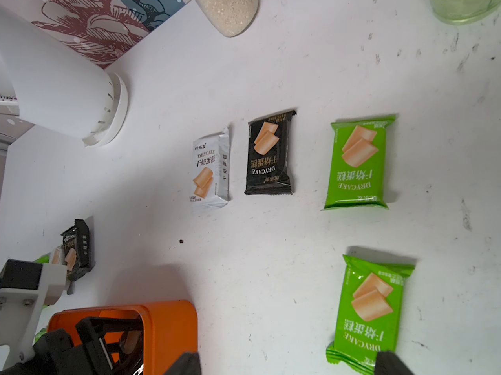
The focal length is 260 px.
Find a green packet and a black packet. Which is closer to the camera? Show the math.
Green packet: pixel (374, 283), depth ≈ 19.5 cm
Black packet: pixel (269, 180), depth ≈ 25.2 cm
Compare the depths: 19.5 < 25.2
Answer: green packet
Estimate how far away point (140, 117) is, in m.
0.398
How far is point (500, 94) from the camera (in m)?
0.190
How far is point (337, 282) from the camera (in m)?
0.223
